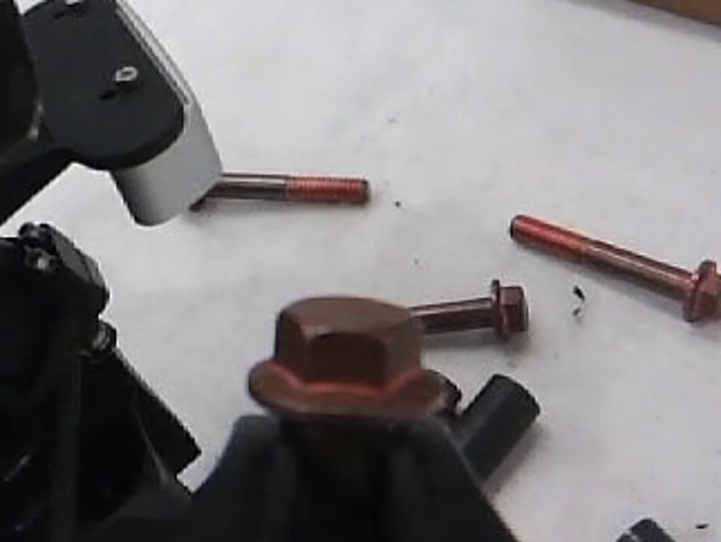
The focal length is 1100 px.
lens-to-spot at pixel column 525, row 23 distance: 42.7 cm
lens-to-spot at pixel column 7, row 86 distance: 18.9 cm
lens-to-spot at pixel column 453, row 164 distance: 39.5 cm
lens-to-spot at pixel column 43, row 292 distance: 24.9 cm
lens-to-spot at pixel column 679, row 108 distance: 38.8 cm
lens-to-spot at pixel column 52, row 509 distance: 22.7 cm
